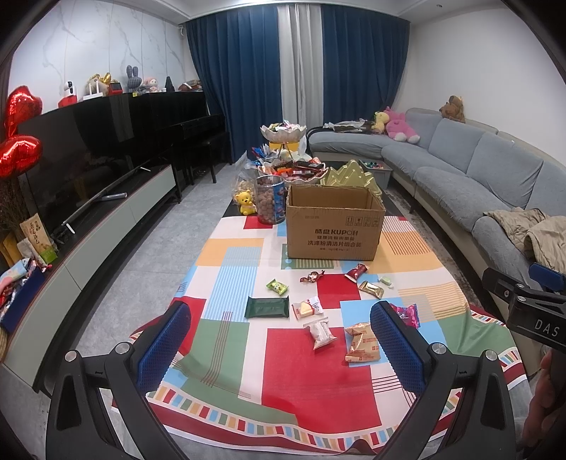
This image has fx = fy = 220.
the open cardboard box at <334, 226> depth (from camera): 0.496 m
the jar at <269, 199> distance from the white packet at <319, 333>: 0.435 m
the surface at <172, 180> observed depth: 1.732 m
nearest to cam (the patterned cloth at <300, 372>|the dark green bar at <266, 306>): the patterned cloth
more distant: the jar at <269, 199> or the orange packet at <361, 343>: the jar
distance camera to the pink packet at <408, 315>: 0.363 m
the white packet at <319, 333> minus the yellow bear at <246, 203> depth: -0.397 m
